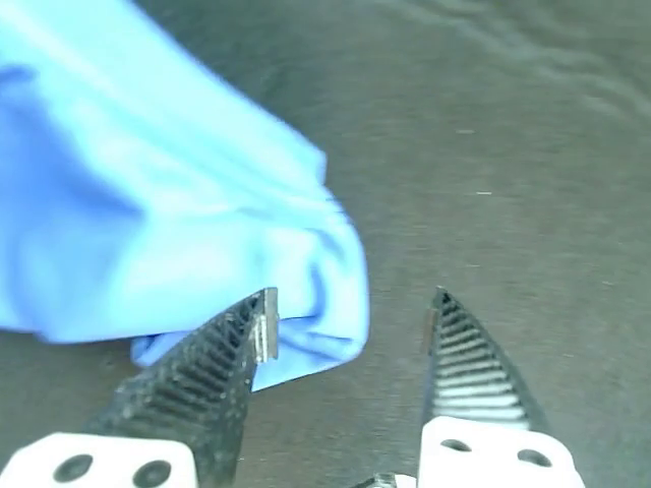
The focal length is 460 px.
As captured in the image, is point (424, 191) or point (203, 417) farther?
point (424, 191)

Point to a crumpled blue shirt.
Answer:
[152, 233]

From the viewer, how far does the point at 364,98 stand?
5.97 inches

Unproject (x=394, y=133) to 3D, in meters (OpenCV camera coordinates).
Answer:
(0.027, -0.035, 0.156)

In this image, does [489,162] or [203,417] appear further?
[489,162]

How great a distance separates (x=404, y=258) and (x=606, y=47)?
9.6 cm

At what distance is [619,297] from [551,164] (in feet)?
0.23

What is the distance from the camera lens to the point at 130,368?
19.8cm

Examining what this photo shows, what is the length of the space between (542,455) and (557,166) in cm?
11.4

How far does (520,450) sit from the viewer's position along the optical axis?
75 mm

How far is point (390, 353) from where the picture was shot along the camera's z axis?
0.641ft

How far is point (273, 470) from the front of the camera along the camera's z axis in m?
0.23

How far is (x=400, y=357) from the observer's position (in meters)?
0.20

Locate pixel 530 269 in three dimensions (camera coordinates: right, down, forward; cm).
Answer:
(8.2, 1.2, 17.7)

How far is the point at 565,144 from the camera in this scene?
0.512 feet

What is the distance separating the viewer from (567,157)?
0.16 metres

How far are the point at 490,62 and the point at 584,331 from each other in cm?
11.8
